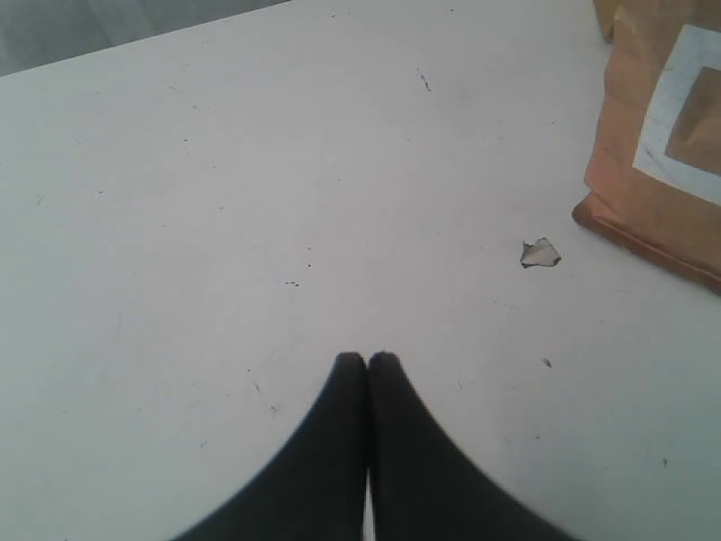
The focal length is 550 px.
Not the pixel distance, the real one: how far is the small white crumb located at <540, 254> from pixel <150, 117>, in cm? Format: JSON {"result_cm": 38.7}
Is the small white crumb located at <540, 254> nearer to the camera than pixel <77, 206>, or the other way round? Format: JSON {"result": "small white crumb located at <540, 254>"}
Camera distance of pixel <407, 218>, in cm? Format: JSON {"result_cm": 35.6}
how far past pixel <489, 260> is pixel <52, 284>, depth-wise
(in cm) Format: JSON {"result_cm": 6.1}
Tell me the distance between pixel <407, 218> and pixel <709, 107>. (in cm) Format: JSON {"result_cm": 17.6}
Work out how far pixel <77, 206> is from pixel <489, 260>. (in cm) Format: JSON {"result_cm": 32.3}
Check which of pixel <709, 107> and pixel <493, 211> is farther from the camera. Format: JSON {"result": "pixel <493, 211>"}
